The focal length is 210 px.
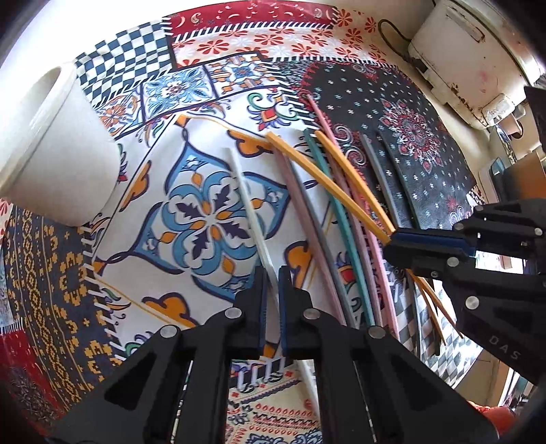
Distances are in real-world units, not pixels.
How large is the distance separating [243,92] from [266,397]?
0.24m

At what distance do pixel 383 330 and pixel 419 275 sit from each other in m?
0.05

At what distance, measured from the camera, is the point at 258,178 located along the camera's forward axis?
0.14 m

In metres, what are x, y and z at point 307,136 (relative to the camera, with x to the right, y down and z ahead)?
(0.027, -0.067, 0.159)

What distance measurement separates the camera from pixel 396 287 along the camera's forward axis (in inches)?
5.56

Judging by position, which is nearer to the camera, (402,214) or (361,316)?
(361,316)

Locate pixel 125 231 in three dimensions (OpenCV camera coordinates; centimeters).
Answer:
(-10.2, 0.8, 11.9)

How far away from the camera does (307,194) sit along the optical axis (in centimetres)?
14.8

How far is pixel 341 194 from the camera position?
0.13m

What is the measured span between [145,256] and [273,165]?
110mm

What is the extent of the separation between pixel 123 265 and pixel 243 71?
20.5 cm

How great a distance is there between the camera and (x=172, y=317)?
0.11m

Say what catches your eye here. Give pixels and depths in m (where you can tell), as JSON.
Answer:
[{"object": "patchwork tablecloth", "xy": [191, 212], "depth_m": 0.132}, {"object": "white appliance", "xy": [471, 58]}, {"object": "white chopstick", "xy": [247, 198], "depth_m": 0.140}, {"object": "white cup", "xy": [58, 143]}]

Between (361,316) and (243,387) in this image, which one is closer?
(243,387)

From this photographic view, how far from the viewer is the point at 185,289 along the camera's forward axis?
0.388ft

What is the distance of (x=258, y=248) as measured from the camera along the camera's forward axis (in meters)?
0.13

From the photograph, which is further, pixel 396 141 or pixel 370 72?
pixel 370 72

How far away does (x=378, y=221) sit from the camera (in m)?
0.15
